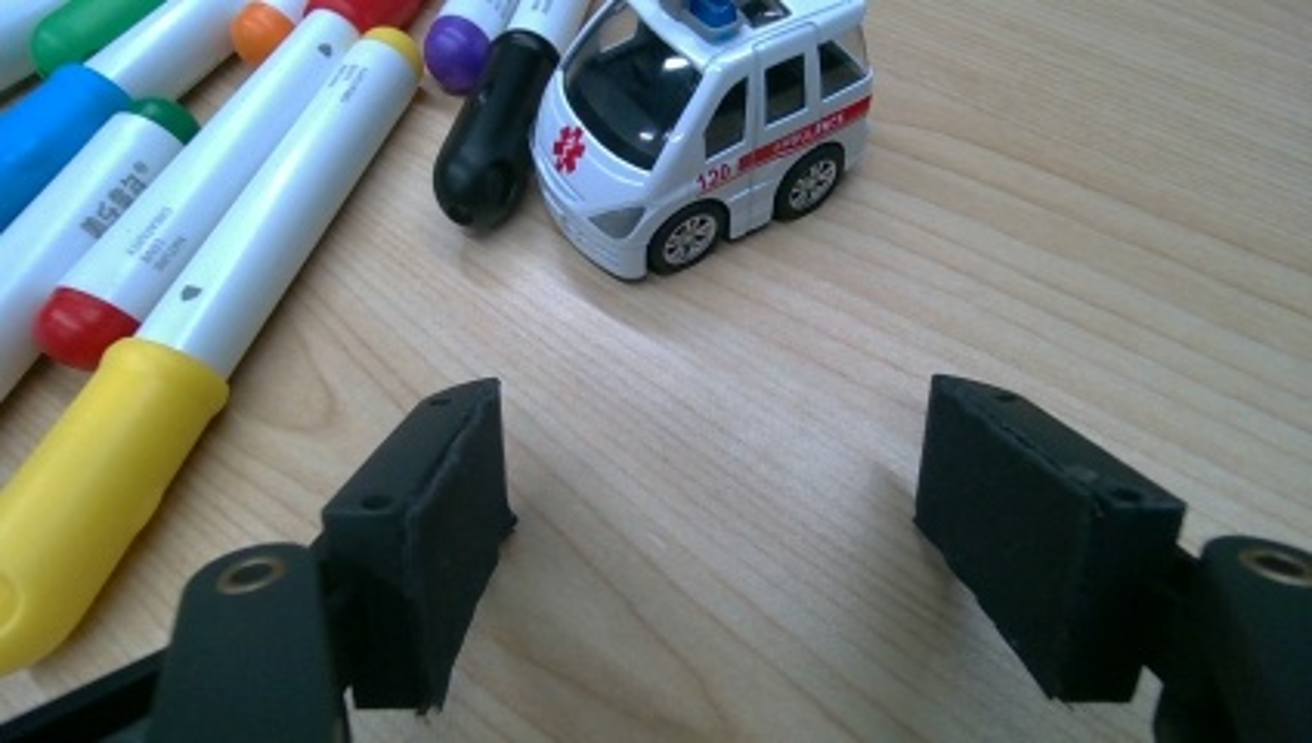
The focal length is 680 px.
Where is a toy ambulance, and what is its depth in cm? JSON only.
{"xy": [703, 119], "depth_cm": 10.6}
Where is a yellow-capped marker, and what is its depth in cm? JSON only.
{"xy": [202, 311], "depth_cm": 10.8}
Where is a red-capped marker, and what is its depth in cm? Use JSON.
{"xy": [168, 199], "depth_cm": 12.1}
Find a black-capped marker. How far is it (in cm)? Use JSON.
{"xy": [493, 131], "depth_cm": 12.9}
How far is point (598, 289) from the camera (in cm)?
12.8
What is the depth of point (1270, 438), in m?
0.113
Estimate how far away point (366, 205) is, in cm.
13.9
